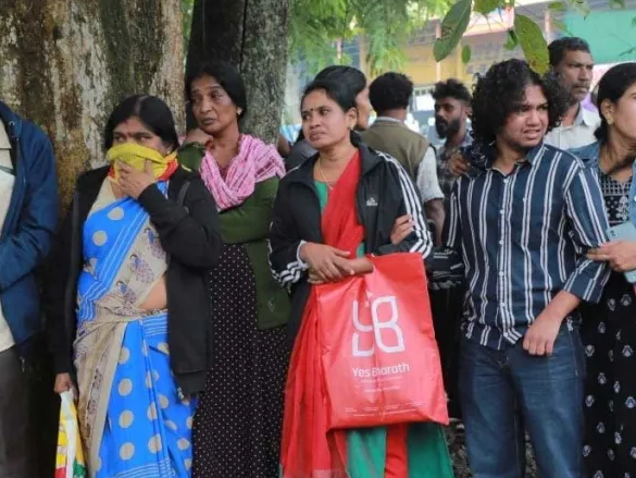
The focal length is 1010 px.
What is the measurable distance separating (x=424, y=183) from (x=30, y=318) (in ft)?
7.95

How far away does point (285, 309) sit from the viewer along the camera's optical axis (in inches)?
167

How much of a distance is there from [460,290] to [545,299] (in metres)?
1.29

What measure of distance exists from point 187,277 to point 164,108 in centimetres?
65

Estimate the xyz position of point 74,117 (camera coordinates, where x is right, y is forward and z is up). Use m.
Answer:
(-1.01, 4.19, 0.50)

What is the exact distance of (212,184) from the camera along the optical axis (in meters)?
4.16

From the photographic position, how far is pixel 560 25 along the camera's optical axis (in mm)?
4264

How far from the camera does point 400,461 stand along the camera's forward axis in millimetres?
3795

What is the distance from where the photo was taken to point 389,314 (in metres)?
3.74

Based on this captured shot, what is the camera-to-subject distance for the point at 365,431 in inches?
149

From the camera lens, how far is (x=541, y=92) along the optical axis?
12.1ft

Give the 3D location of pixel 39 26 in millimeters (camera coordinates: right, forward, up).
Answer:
(-1134, 4130, 863)

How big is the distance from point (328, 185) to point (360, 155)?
17cm

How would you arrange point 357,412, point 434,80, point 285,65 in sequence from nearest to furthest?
point 357,412, point 285,65, point 434,80

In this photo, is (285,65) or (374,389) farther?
(285,65)

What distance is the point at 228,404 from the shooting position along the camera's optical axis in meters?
4.11

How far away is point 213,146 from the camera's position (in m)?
4.31

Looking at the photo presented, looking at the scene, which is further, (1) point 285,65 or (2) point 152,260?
(1) point 285,65

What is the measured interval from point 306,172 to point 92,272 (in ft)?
2.97

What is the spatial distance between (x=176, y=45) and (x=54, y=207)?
1095mm

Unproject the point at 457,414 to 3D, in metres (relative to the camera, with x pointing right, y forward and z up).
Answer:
(0.74, 5.42, -0.94)

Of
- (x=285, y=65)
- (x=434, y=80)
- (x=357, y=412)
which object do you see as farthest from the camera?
(x=434, y=80)

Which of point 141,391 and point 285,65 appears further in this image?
point 285,65
